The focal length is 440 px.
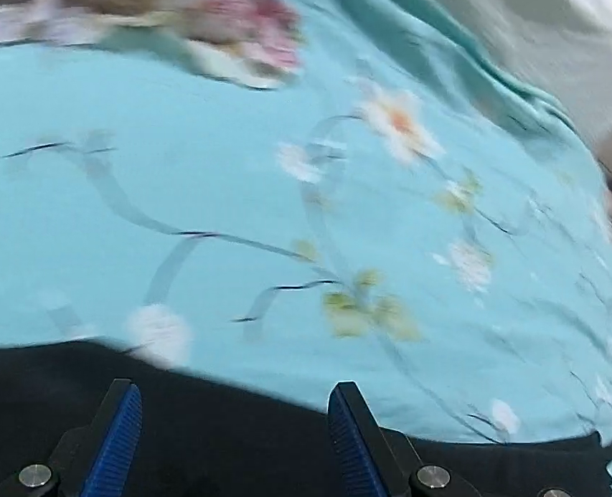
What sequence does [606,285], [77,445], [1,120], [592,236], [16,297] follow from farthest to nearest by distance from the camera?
[592,236]
[606,285]
[1,120]
[16,297]
[77,445]

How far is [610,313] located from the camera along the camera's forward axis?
515 millimetres

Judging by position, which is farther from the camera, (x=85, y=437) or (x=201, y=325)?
(x=201, y=325)

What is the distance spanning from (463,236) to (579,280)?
233 millimetres

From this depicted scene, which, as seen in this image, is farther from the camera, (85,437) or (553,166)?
(553,166)

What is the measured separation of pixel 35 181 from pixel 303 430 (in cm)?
17.9

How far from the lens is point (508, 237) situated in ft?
1.41

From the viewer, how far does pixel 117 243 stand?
200 millimetres

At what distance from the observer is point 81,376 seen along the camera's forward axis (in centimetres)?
15.2

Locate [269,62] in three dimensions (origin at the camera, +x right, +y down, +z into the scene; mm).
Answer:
(-26, -155, 344)

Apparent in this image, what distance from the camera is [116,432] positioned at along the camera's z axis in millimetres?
86

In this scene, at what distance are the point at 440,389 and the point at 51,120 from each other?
290 mm

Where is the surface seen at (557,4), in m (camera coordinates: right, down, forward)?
(0.418, -0.389, 0.549)

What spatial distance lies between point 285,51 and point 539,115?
1.528 feet

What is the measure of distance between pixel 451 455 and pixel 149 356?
189 mm

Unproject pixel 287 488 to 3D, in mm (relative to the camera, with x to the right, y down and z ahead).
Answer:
(-5, 105, 174)

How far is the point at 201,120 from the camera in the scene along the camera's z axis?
272mm

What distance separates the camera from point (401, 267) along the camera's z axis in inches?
12.46

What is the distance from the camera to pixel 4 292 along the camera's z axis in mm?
156

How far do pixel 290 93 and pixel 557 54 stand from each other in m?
0.58

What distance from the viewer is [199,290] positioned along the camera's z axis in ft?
0.70

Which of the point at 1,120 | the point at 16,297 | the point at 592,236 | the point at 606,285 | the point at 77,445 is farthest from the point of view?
the point at 592,236
